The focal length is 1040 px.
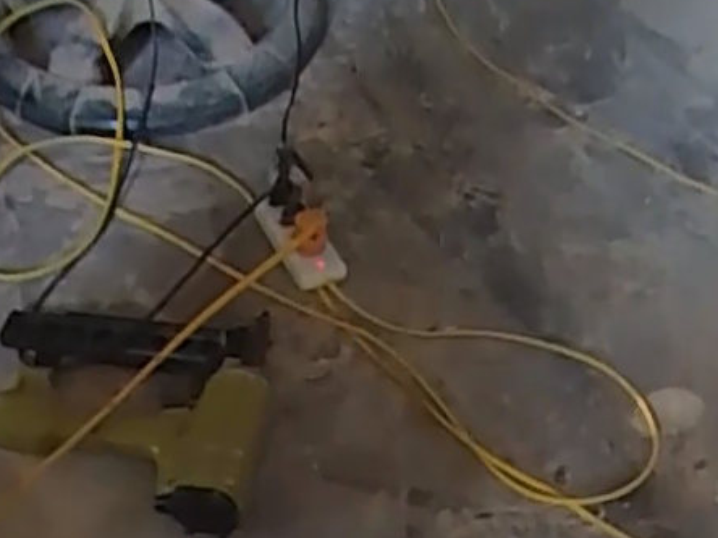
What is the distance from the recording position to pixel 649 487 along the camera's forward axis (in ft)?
3.264

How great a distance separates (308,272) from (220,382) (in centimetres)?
17.5

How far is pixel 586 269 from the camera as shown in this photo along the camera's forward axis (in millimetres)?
1197

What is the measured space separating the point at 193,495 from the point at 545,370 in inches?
15.25

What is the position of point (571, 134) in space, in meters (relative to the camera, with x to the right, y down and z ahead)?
(0.266, -0.168, 1.287)

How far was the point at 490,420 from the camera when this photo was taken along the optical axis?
105.4 cm

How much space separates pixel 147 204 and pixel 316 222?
0.750 feet

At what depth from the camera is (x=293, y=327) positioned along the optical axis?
1.148m

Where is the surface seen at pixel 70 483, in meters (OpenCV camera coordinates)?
(-0.274, 0.205, 1.013)

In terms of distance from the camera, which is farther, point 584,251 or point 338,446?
point 584,251

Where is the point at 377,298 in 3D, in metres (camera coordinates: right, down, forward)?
(0.023, 0.035, 1.241)

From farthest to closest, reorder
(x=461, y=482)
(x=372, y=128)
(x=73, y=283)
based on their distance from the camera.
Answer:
(x=372, y=128)
(x=73, y=283)
(x=461, y=482)

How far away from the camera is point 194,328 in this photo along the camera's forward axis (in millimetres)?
1084

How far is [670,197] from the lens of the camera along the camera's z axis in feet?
4.111

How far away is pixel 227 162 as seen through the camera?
1274mm

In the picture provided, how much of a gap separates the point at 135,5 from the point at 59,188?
25.5 centimetres

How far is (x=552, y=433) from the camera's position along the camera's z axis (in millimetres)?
1051

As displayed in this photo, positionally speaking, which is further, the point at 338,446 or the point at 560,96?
the point at 560,96

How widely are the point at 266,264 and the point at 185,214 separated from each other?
0.162 m

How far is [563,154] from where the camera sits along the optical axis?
130.0cm

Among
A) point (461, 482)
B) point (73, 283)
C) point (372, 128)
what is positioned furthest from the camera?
point (372, 128)

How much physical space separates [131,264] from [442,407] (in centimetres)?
38.6
